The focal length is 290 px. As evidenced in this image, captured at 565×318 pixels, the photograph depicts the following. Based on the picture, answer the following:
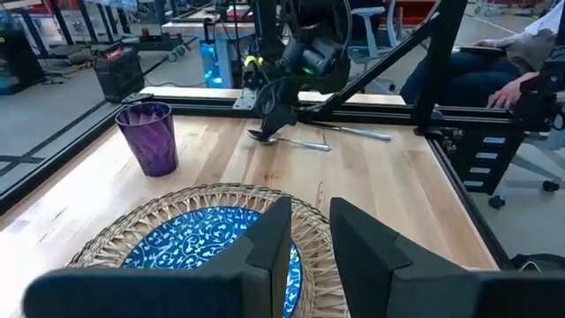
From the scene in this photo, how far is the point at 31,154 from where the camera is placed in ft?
6.969

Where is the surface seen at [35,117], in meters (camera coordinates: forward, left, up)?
(2.639, 2.323, 0.411)

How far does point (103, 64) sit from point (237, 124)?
105.16 inches

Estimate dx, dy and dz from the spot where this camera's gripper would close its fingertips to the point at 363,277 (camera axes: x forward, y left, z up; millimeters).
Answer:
(-33, -11, -12)

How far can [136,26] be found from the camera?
3.944 metres

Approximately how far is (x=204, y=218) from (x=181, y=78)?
10.399 ft

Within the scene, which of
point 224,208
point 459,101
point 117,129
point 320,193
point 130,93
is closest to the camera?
point 224,208

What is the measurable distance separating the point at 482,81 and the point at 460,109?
93.2 cm

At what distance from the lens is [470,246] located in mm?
396

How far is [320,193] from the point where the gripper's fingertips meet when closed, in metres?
0.391

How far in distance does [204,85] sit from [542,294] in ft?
10.551

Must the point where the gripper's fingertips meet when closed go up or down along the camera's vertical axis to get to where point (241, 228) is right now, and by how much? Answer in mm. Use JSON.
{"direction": "down", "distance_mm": 74}

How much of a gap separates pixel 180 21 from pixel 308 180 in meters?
2.059

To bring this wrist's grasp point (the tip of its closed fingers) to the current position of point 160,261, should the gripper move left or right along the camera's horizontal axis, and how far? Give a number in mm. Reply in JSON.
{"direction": "left", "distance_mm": 162}

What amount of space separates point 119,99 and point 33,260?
2.923 meters

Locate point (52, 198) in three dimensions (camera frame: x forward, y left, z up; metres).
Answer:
(0.486, 0.399, -0.064)

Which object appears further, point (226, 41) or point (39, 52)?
point (39, 52)

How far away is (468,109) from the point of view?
2.318 feet

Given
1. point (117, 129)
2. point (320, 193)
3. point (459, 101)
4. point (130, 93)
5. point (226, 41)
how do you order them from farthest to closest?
point (130, 93)
point (226, 41)
point (459, 101)
point (117, 129)
point (320, 193)

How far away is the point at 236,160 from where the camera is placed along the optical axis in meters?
0.576

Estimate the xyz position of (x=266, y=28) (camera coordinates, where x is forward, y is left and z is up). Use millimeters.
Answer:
(595, 38, 276)

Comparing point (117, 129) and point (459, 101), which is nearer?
point (117, 129)

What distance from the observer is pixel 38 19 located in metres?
3.680

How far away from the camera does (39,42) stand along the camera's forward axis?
360.0 cm

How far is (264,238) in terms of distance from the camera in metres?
0.071

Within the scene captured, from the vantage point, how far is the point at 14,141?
7.511 ft

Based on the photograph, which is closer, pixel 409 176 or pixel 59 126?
pixel 409 176
